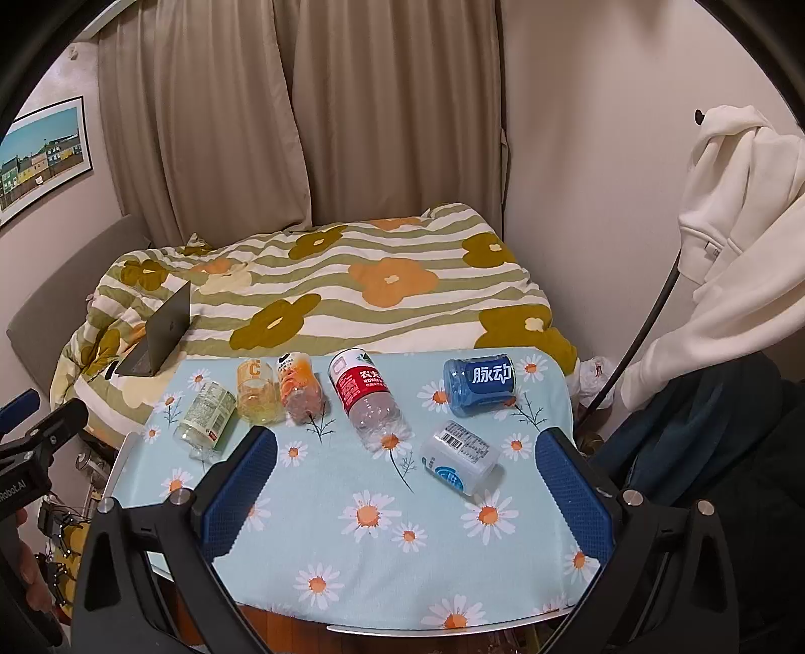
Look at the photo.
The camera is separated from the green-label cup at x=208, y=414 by 35.7 centimeters.
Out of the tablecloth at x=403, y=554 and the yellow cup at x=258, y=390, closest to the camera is the tablecloth.
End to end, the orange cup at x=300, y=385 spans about 10.0 centimeters.
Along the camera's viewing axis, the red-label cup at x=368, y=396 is 36.4 centimeters out.
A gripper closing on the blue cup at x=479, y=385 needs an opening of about 9.3 centimeters.
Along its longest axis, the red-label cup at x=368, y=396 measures 13.3 centimeters.
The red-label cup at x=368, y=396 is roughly 6.0 centimeters across.
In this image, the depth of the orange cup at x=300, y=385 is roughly 38.3 centimeters.
